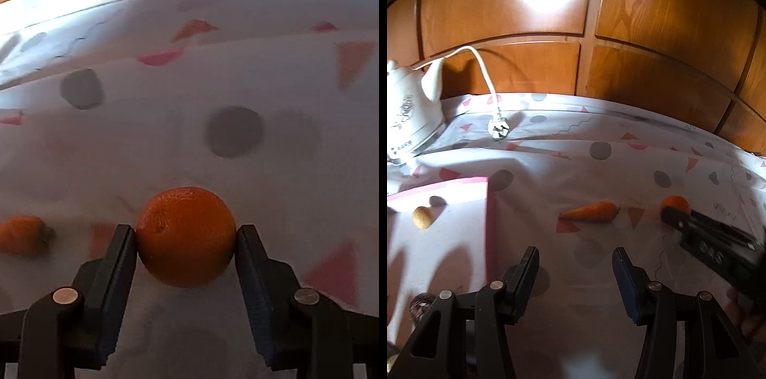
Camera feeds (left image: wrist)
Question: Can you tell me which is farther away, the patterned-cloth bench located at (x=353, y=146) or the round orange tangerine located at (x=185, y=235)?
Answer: the patterned-cloth bench

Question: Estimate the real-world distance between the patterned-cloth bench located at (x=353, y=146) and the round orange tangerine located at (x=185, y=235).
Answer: 9.5 cm

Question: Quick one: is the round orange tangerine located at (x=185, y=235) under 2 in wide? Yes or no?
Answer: yes

